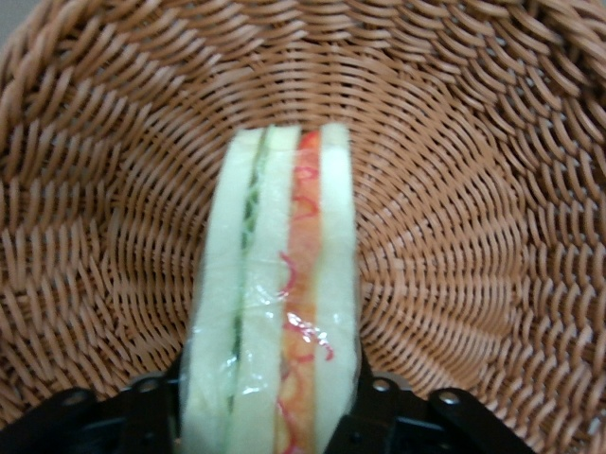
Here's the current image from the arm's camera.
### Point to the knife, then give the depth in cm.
knife not visible

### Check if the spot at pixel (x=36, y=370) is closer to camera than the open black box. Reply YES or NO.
not visible

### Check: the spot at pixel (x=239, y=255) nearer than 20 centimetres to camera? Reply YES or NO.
YES

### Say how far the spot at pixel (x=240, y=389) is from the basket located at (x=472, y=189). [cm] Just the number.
14.3

